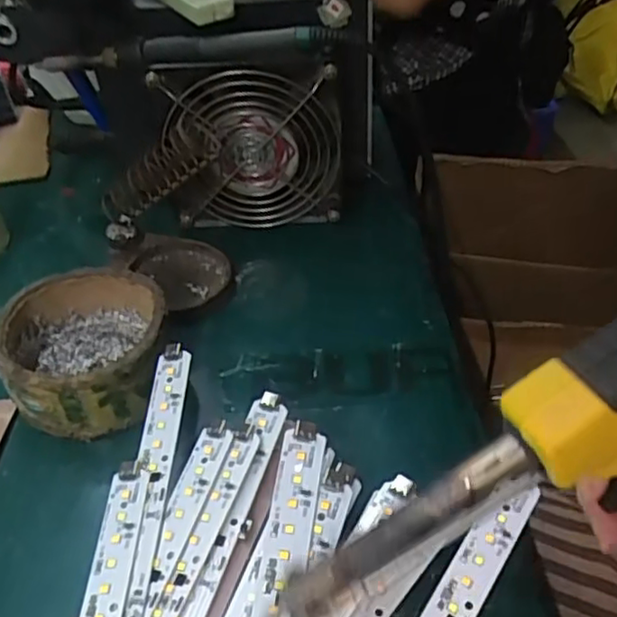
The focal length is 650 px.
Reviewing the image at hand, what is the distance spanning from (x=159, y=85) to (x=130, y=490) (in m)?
0.231

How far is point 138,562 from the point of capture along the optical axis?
258 mm

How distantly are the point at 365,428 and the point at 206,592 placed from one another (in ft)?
0.386

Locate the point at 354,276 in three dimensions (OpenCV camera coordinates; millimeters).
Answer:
(36, -25, 500)

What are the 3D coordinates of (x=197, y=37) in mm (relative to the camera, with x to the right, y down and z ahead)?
(-62, -153, 375)

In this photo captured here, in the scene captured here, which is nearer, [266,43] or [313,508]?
[313,508]

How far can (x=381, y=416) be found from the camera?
1.107 ft

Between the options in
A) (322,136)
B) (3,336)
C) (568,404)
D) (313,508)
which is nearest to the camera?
(568,404)

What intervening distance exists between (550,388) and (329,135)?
267 millimetres

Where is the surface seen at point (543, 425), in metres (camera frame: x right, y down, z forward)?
(0.067, 0.033, 0.182)

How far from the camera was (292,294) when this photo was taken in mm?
506

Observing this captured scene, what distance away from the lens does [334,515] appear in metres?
0.258

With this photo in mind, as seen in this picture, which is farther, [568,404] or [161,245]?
[161,245]

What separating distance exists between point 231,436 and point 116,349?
0.329 ft

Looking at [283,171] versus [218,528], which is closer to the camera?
[218,528]

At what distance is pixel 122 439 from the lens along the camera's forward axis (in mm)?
336

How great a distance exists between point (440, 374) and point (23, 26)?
323 millimetres

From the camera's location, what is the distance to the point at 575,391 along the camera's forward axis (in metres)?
0.184

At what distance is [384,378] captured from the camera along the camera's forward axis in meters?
0.356

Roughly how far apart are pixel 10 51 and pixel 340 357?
27.6 centimetres

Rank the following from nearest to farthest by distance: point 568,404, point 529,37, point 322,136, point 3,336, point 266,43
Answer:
1. point 568,404
2. point 3,336
3. point 266,43
4. point 322,136
5. point 529,37

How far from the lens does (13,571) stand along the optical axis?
28.4 cm

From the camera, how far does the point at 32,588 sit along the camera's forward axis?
278mm
